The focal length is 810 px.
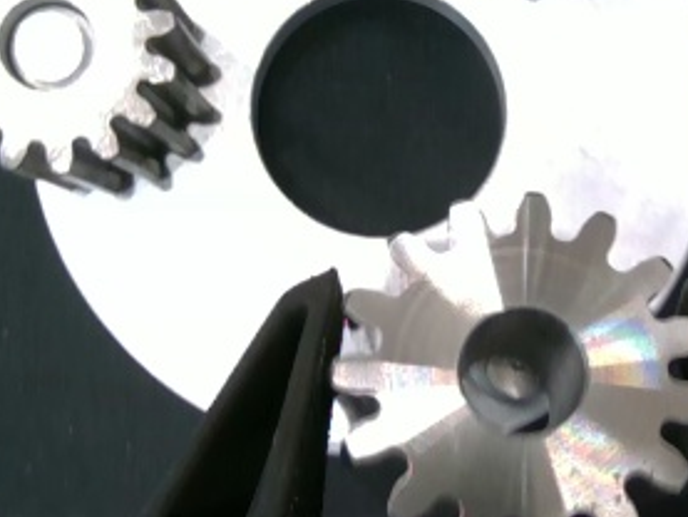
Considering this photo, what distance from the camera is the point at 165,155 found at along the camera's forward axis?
0.161 m

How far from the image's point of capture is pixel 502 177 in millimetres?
160

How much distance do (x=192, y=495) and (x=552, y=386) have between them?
47mm

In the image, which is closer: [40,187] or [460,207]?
[460,207]

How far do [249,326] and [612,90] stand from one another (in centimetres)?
8.6

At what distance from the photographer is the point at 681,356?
107 millimetres

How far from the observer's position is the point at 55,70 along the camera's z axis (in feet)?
0.457

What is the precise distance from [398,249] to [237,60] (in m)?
0.073

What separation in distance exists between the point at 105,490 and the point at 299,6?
4.08 inches

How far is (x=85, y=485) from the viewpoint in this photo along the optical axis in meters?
0.166

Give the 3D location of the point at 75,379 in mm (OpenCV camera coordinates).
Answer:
(-53, 25, 168)

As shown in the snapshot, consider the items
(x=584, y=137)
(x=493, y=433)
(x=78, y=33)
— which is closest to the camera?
(x=493, y=433)

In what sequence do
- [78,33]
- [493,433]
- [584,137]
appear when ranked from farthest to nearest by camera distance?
[584,137] → [78,33] → [493,433]

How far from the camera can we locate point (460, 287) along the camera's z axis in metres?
0.101

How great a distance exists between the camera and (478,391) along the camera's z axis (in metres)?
0.101

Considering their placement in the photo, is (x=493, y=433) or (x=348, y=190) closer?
(x=493, y=433)

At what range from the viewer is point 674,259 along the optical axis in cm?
15.7

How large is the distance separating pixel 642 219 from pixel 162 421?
0.105 m

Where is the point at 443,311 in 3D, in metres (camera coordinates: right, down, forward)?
(0.013, 0.007, 0.101)

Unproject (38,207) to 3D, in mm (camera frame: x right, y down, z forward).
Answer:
(-60, -10, 170)

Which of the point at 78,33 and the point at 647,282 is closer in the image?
the point at 647,282

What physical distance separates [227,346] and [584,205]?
0.076 meters

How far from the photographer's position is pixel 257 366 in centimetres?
9.8
